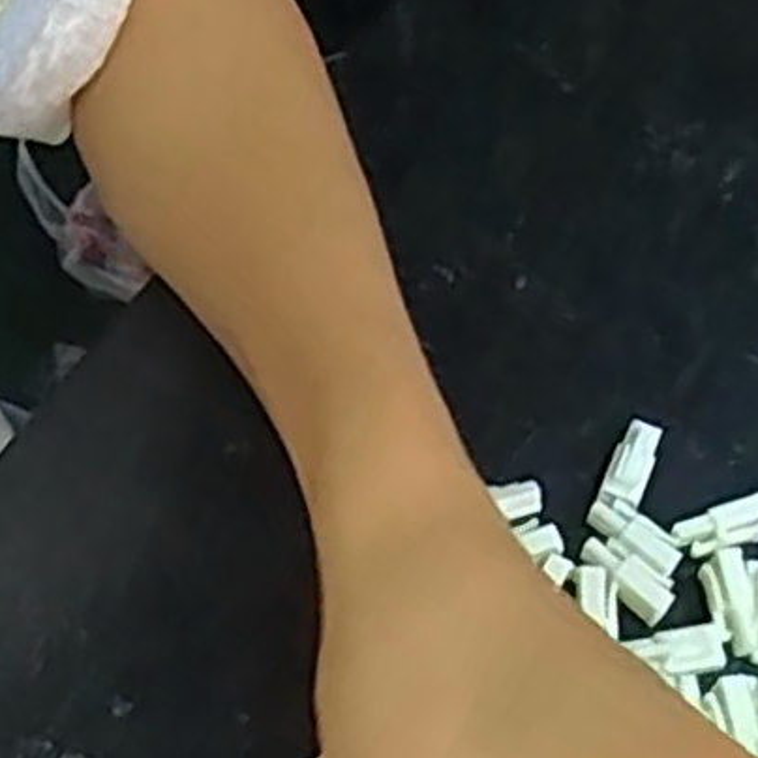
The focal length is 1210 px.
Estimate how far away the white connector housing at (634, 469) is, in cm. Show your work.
Edge pixels: (647, 421), (617, 503)
Real span: about 2.2 cm
Span in the image = sqrt((647 - 617)^2 + (503 - 421)^2) = 87 px
Depth = focal length * real span / span in the image = 1210 * 2.2 / 87 = 30.6 cm
